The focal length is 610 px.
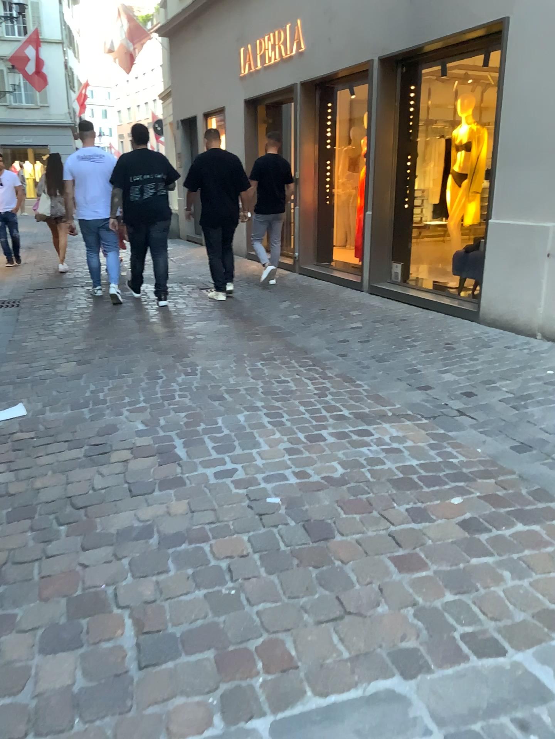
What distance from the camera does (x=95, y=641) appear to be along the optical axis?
166cm

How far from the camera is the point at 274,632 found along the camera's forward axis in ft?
5.48

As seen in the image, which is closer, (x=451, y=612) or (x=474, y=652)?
(x=474, y=652)

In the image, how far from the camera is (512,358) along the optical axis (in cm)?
434

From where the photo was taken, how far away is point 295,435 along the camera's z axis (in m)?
2.99

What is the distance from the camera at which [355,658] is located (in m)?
1.59

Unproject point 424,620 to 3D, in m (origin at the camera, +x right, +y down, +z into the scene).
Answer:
(0.42, 0.73, 1.73)

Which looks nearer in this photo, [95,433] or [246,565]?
[246,565]

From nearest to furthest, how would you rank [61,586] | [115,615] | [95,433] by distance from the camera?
1. [115,615]
2. [61,586]
3. [95,433]

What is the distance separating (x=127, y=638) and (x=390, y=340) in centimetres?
360

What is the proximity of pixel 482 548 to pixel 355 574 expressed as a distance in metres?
0.47

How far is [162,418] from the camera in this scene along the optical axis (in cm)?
324

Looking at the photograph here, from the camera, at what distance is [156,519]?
88.4 inches

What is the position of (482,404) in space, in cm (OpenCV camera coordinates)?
(118, 25, 353)

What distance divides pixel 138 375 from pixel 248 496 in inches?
72.6

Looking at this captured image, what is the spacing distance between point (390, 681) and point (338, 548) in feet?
1.86

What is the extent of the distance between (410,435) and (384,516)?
851 millimetres

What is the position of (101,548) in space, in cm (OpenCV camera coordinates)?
(-59, 63, 208)

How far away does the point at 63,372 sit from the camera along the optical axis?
4.13m

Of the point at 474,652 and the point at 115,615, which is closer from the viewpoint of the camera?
the point at 474,652

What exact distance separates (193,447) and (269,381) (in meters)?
1.09

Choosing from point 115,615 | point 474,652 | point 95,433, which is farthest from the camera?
point 95,433

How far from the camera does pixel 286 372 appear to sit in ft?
13.3
